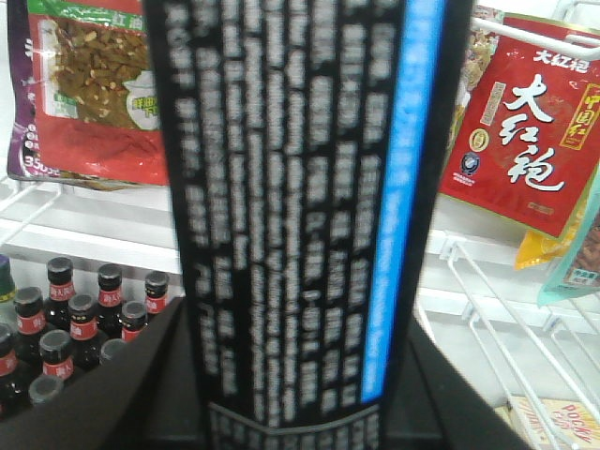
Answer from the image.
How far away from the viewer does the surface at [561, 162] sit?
19.3in
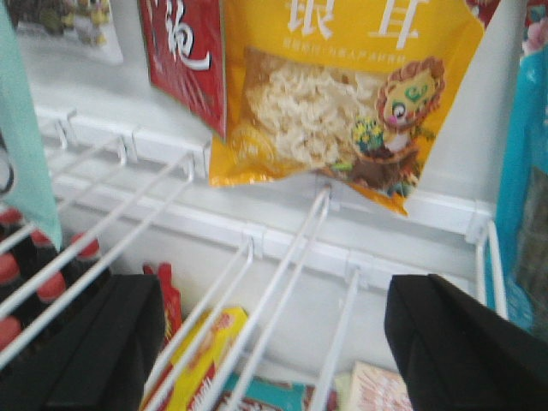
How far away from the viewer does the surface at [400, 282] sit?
4.3in
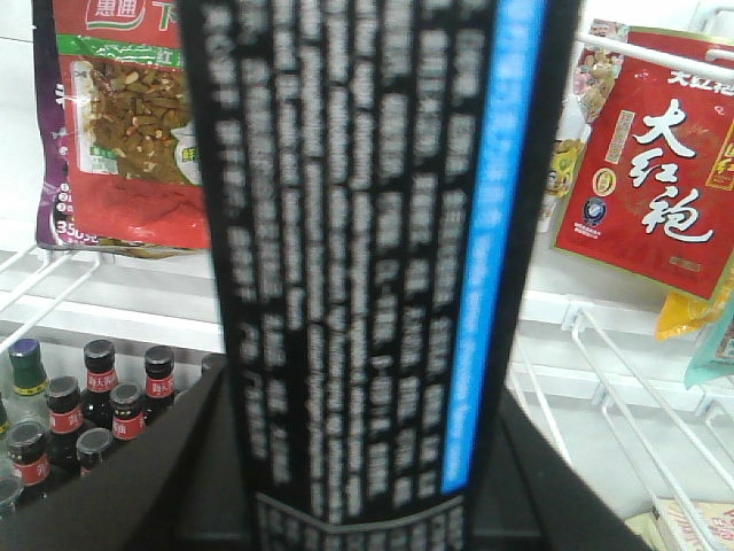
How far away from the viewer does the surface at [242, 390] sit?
2.5in
